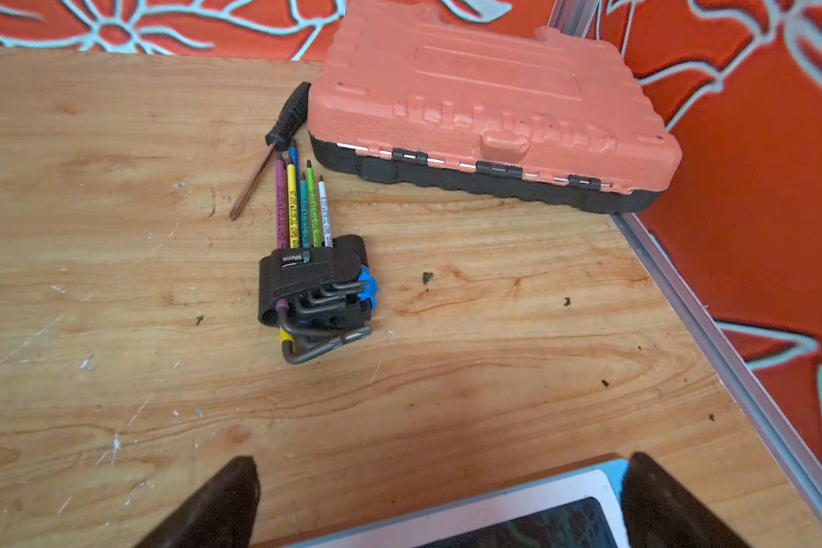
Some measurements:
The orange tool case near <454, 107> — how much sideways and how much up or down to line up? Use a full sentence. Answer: The alignment correction needed for the orange tool case near <454, 107> in the gripper's frame is 0.5 centimetres right and 5.8 centimetres up.
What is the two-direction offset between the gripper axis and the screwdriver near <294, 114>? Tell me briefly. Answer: It's 11.8 centimetres left and 4.9 centimetres up.
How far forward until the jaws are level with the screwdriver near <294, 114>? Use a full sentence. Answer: Along the gripper's pointing direction, the screwdriver near <294, 114> lies ahead of the fingertips by 25.0 centimetres.
